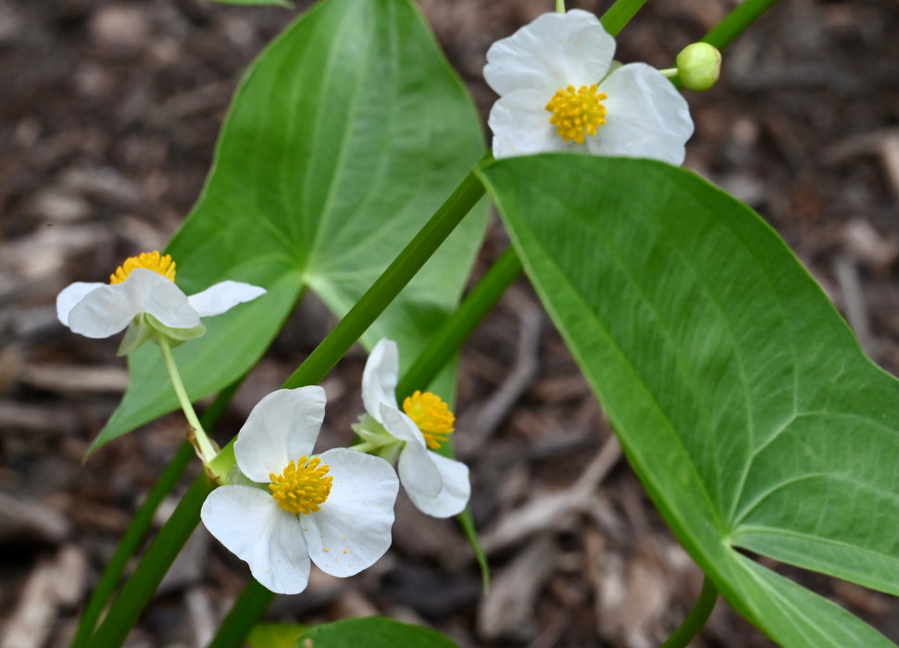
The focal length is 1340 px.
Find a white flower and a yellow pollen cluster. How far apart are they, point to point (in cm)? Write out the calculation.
White flower: pixel (580, 94), depth ≈ 21.3 cm
Yellow pollen cluster: pixel (145, 264), depth ≈ 23.3 cm
Difference in the image plane ≈ 7.8 cm
Depth difference = 23.3 - 21.3 = 2.0 cm
Distance = sqrt(difference in the image plane^2 + depth difference^2) = sqrt(7.8^2 + 2.0^2) = 8.1 cm
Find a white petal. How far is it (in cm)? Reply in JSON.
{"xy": [551, 55], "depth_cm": 21.2}
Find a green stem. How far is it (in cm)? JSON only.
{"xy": [389, 282], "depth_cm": 20.4}
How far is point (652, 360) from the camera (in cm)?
19.2
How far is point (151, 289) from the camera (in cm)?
21.3
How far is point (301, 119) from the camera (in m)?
0.30
